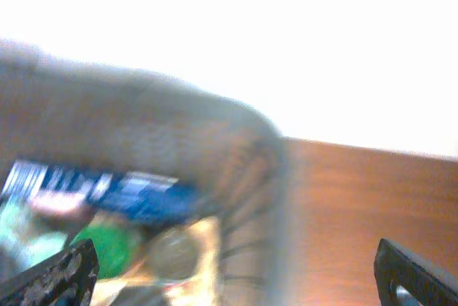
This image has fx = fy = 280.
### What is the separation between the fingertips and the basket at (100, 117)? Use millimetres.
294 mm

